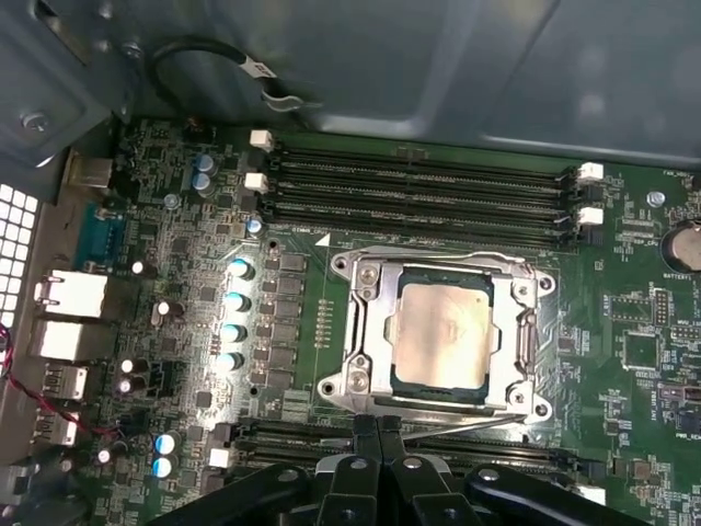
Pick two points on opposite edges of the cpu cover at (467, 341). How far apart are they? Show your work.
Physical size ≈ 8.3 cm
Edge pixels: (345, 336), (534, 345)
Size in pixels = √((534 − 345)² + (345 − 336)²) = 189 px
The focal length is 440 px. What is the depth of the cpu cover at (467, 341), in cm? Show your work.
Distance from the camera = focal length × physical size / size in pixels = 440 × 8.3 / 189 = 19.3 cm
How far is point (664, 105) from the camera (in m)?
0.16
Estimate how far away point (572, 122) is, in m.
0.18
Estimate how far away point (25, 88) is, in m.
0.13
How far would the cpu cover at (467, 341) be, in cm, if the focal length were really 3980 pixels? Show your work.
Distance from the camera = focal length × physical size / size in pixels = 3980 × 8.3 / 189 = 174.8 cm
